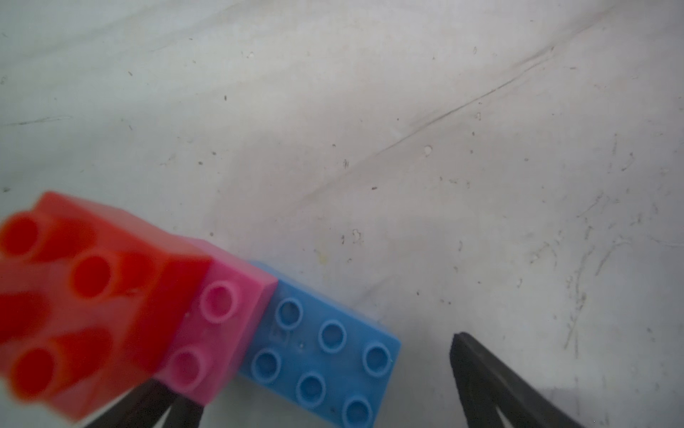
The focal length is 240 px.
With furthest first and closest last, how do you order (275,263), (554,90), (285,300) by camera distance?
(554,90)
(275,263)
(285,300)

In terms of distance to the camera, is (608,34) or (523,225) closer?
(523,225)

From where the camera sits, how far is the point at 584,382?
0.332 ft

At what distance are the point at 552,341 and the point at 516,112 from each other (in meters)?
0.103

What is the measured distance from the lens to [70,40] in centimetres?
12.3

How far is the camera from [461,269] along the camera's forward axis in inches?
4.25

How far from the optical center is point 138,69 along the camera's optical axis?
4.78 inches

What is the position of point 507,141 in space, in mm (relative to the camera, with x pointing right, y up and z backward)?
(87, 33, -122)

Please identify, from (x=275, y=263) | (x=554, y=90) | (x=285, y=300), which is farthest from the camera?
(x=554, y=90)

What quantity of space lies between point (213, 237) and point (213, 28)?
105 millimetres

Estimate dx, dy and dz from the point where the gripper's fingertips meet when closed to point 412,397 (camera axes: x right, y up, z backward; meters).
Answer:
(0.031, -0.020, -0.002)

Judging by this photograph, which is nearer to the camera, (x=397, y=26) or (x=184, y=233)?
(x=184, y=233)

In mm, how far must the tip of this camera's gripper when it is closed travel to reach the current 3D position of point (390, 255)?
42

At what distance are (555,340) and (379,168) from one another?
0.341 feet

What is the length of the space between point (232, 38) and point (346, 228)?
0.112 m

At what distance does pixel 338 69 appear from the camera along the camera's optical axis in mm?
126

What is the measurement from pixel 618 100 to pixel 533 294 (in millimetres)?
113

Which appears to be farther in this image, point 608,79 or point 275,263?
point 608,79

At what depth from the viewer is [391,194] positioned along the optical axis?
0.114 m

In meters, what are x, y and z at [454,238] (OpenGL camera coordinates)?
(0.054, -0.012, -0.111)

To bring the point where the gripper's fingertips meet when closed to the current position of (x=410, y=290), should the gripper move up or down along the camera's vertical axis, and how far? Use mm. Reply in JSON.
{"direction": "up", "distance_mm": 18}

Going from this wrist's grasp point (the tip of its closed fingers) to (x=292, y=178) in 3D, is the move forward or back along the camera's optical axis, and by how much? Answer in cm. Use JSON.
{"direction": "forward", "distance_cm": 1.8}

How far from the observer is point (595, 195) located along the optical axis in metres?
0.118

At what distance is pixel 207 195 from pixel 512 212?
5.65 inches

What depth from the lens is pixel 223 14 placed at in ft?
0.426

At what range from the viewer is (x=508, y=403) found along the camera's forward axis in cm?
6.6

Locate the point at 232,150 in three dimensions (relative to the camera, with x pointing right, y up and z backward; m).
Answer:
(-0.050, 0.027, -0.115)
